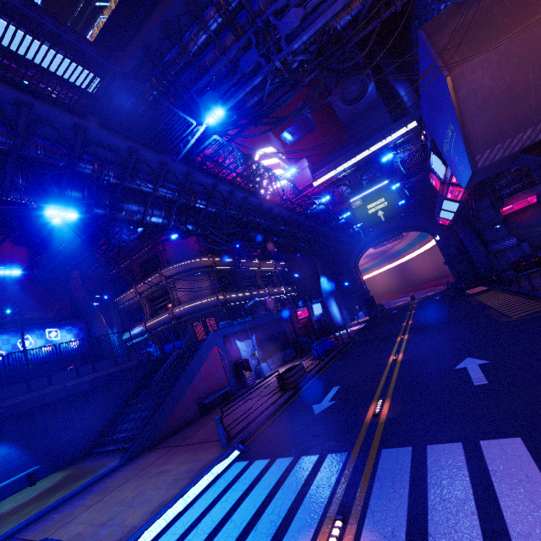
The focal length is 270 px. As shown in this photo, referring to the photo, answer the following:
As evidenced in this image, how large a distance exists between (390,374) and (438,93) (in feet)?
44.7

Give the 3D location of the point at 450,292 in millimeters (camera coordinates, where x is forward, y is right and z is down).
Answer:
(35750, 23852, 2961)

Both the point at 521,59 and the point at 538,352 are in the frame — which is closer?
the point at 538,352

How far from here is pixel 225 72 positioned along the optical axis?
13.6 meters

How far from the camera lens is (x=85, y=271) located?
105 ft

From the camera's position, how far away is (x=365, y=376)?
1300 centimetres

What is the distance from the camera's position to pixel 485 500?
4.30 m

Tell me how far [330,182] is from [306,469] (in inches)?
1846

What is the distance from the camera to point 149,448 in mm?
13250

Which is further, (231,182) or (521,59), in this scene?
(231,182)

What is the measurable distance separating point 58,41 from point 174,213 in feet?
129

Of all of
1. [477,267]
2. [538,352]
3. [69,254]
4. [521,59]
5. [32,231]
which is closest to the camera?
[538,352]

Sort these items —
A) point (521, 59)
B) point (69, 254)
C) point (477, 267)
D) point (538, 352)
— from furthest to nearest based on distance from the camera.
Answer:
point (477, 267), point (69, 254), point (521, 59), point (538, 352)

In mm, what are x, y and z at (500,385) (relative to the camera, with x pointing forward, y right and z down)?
(7660, 6499, 3268)

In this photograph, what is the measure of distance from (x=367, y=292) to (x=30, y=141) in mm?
43825

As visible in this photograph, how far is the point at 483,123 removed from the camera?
12.5m

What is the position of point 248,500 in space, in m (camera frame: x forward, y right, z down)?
(6.54, -0.52, 5.57)

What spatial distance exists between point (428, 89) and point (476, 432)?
1611 cm

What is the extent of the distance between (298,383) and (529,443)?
1101 cm

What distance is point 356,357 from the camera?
17.7 m

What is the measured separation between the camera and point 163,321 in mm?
29875

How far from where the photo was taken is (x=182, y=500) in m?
7.35

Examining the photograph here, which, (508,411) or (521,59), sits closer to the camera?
(508,411)
